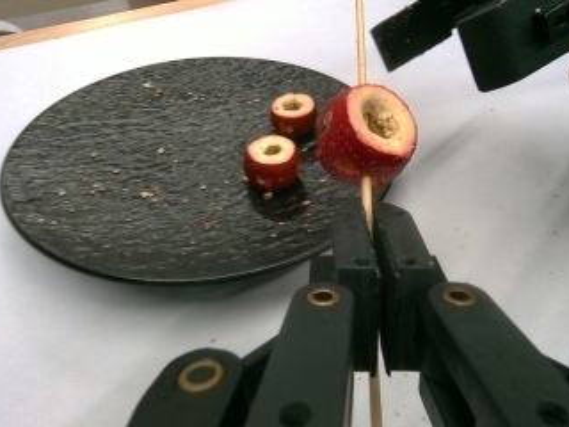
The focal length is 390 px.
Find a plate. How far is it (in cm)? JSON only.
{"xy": [130, 200], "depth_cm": 19.5}
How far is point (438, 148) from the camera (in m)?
0.27
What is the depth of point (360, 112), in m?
0.09
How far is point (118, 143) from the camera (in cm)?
22.5
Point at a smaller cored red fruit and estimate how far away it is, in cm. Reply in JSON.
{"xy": [272, 155], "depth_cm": 20.2}
